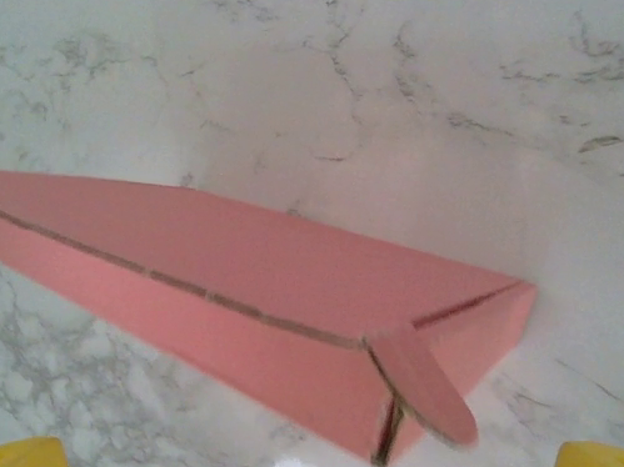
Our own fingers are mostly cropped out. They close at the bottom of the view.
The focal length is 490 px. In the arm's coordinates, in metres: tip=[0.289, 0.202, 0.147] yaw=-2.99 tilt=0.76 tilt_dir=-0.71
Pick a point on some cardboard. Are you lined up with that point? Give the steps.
Cardboard: pixel (362, 336)
Spot straight below the gripper: (341, 451)
Offset right in the picture ~ 0.011 m
Offset up in the picture ~ 0.024 m
Picture right, in the arm's axes = (cos(yaw), sin(yaw)) = (cos(-2.99), sin(-2.99)) = (-0.989, -0.151)
Picture up, in the arm's axes = (-sin(yaw), cos(yaw)) = (0.151, -0.989)
Move = offset right * picture right + offset up * picture up = 0.011 * (-0.989, -0.151) + 0.024 * (0.151, -0.989) = (-0.007, -0.025) m
New position = tip + move = (0.289, 0.202) + (-0.007, -0.025) = (0.282, 0.177) m
Distance to move = sqrt((-0.007)**2 + (-0.025)**2) = 0.026 m
Lined up (within 0.02 m)? 0.026 >= 0.02, so no
